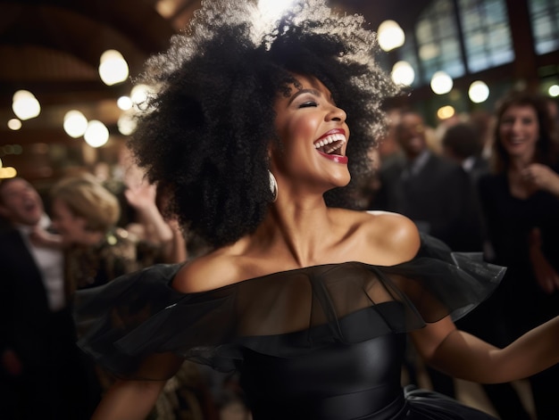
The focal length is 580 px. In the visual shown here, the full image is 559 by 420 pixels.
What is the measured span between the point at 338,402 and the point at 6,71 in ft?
49.1

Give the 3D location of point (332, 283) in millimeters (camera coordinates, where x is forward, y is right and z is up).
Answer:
(1301, 119, -163)

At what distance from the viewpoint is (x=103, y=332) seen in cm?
144

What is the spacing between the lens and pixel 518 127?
2746mm

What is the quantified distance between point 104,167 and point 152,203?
6.74 metres

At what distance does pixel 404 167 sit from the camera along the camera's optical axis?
4.06 metres

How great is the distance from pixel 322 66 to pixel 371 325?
0.64m

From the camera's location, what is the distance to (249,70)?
4.58 ft

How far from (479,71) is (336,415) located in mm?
11001

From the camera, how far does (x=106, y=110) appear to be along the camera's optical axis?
13477 millimetres

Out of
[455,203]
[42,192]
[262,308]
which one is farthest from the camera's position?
[42,192]

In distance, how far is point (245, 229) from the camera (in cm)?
148

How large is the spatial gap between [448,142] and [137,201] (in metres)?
2.40

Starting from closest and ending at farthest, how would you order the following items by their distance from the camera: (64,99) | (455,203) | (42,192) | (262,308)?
(262,308)
(455,203)
(42,192)
(64,99)

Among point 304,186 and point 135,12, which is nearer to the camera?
point 304,186

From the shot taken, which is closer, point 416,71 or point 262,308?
point 262,308

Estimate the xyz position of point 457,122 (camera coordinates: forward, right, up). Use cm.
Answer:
(442, 135, 66)

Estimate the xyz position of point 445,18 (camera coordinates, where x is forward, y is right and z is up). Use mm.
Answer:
(12711, 3610, 4185)

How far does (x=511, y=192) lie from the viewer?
2.69 m

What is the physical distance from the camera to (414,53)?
13.9 metres

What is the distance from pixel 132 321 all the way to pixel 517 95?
2252mm

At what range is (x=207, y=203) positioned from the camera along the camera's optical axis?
4.74ft
